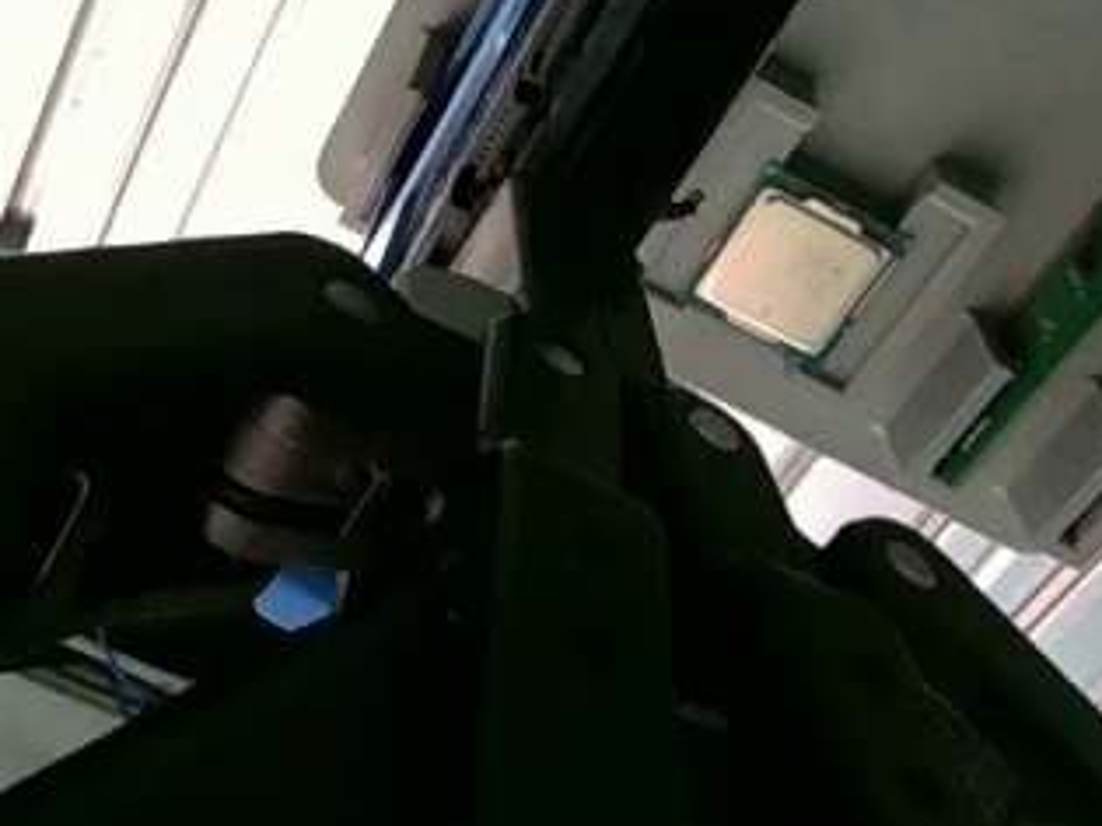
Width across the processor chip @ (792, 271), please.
3.2 cm
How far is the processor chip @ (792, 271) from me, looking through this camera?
30.0 cm
